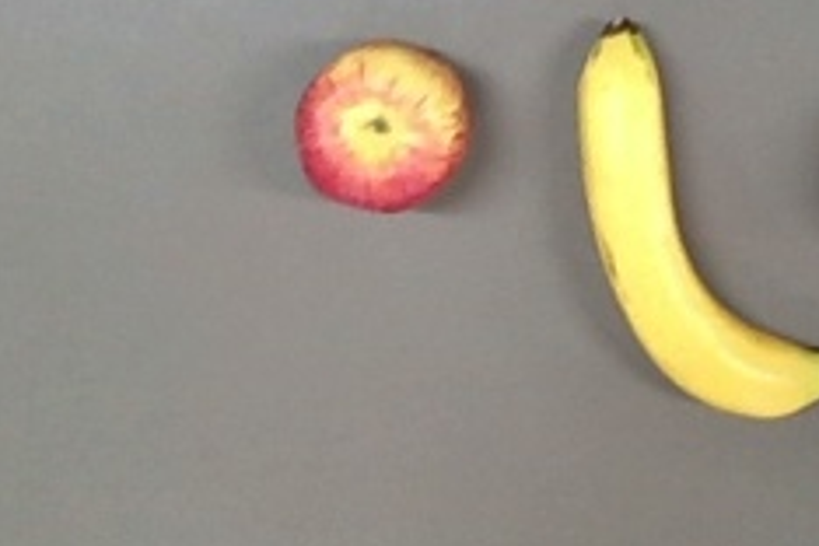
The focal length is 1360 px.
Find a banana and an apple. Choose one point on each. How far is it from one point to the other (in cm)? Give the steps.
Banana: pixel (729, 365), depth ~ 57.7 cm
Apple: pixel (379, 124), depth ~ 54.8 cm
Offset in the image plane ~ 17.8 cm
Depth offset = 57.7 - 54.8 = 2.9 cm
Distance = sqrt(offset in the image plane**2 + depth offset**2) = sqrt(17.8**2 + 2.9**2) = 18.0 cm
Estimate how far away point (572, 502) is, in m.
0.631
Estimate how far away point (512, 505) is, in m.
0.634
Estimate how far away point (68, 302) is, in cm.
64.0
